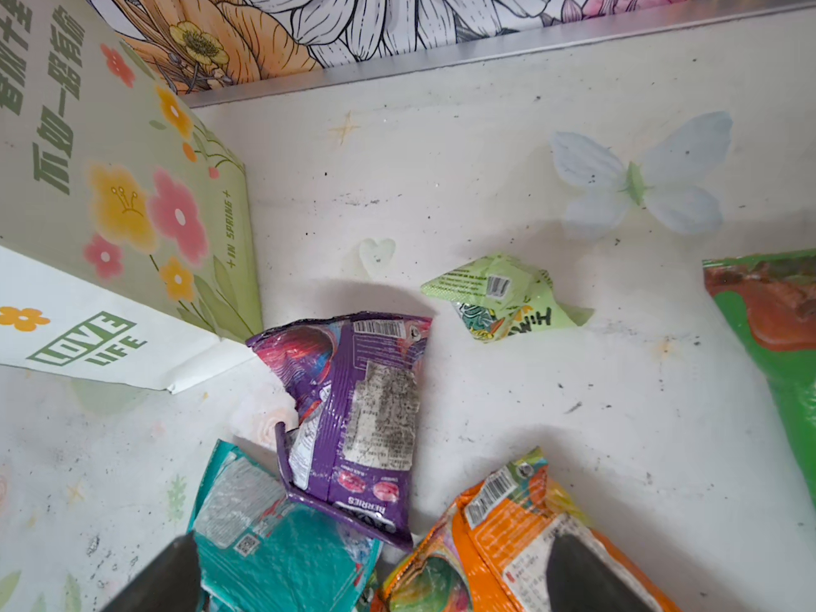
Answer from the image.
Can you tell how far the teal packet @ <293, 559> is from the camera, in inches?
Roughly 9.9in from the viewpoint.

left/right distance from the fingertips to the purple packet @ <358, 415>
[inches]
Roughly 0.3in left for the purple packet @ <358, 415>.

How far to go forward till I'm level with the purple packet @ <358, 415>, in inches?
Close to 5.6in.

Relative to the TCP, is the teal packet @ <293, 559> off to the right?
no

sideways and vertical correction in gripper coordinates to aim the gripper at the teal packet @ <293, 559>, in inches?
Move 1.8in left and 5.8in down.

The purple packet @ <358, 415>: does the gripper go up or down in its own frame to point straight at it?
Go down.

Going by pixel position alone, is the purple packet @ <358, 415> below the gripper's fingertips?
No.

